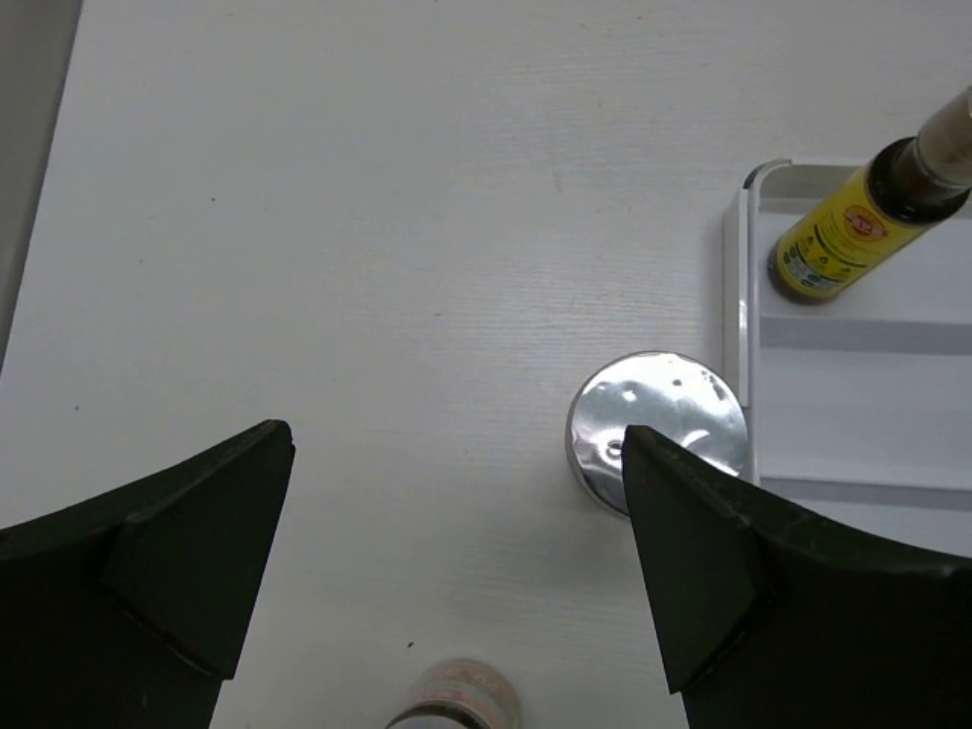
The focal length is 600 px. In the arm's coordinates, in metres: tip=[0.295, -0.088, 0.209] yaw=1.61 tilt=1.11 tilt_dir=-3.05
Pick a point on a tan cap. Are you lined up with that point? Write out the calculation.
Tan cap: pixel (946, 132)
Where the gripper would land if lowered vertically: (501, 476)
Error right in the picture ≈ 0.158 m
Error up in the picture ≈ 0.104 m
Picture right, in the arm's axes = (cos(yaw), sin(yaw)) = (cos(1.61), sin(1.61)) = (-0.039, 0.999)
Picture up, in the arm's axes = (-sin(yaw), cos(yaw)) = (-0.999, -0.039)
Move = error right × picture right + error up × picture up = 0.158 × (-0.039, 0.999) + 0.104 × (-0.999, -0.039) = (-0.110, 0.154) m
New position = tip + move = (0.295, -0.088) + (-0.110, 0.154) = (0.185, 0.066) m
Length of the move = √((-0.110)² + 0.154²) = 0.189 m
Lined up (within 0.02 m)? 0.189 ≥ 0.02, so no
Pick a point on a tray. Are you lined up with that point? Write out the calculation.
Tray: pixel (852, 386)
Where the gripper would land if lowered vertically: (501, 476)
Error right in the picture ≈ 0.192 m
Error up in the picture ≈ 0.047 m
Picture right, in the arm's axes = (cos(yaw), sin(yaw)) = (cos(1.61), sin(1.61)) = (-0.039, 0.999)
Picture up, in the arm's axes = (-sin(yaw), cos(yaw)) = (-0.999, -0.039)
Move = error right × picture right + error up × picture up = 0.192 × (-0.039, 0.999) + 0.047 × (-0.999, -0.039) = (-0.054, 0.190) m
New position = tip + move = (0.295, -0.088) + (-0.054, 0.190) = (0.241, 0.102) m
Length of the move = √((-0.054)² + 0.190²) = 0.198 m
Lined up (within 0.02 m)? 0.198 ≥ 0.02, so no
